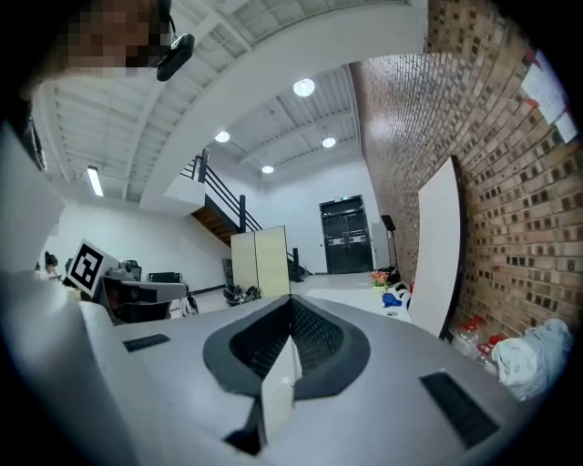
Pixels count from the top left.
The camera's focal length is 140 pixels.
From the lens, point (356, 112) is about 11.8 feet away.
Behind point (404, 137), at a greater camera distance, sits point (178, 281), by 5.0 feet.
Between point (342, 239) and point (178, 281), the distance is 19.7 feet.
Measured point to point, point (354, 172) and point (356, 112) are 8.4 feet apart.
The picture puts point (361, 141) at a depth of 16.4 feet.
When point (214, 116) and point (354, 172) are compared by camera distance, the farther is point (354, 172).
